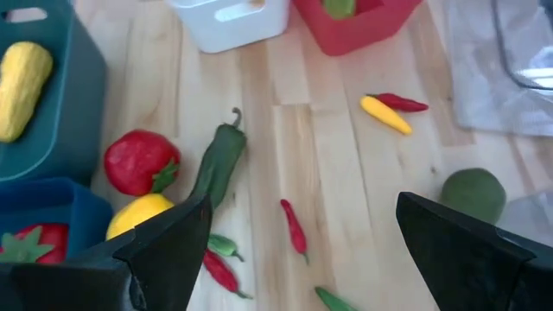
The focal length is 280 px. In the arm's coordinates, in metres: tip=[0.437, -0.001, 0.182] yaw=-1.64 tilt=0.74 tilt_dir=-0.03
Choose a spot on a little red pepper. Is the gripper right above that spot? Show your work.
Little red pepper: at (295, 228)
Spot straight below the gripper: (296, 247)
Offset right in the image ≈ -0.001 m
Offset up in the image ≈ 0.017 m
Image right, in the arm's axes = (cos(yaw), sin(yaw)) = (cos(-1.64), sin(-1.64)) = (-0.069, -0.998)
Image up, in the arm's axes = (-sin(yaw), cos(yaw)) = (0.998, -0.069)
Move = offset right · image right + offset up · image up = -0.001 · (-0.069, -0.998) + 0.017 · (0.998, -0.069) = (0.017, 0.000) m
Target = tip + move = (0.437, -0.001) + (0.017, 0.000) = (0.454, -0.001) m
Length of the move = √(0.017² + 0.000²) = 0.017 m
Lined up (within 0.02 m)? 0.017 < 0.02, so yes
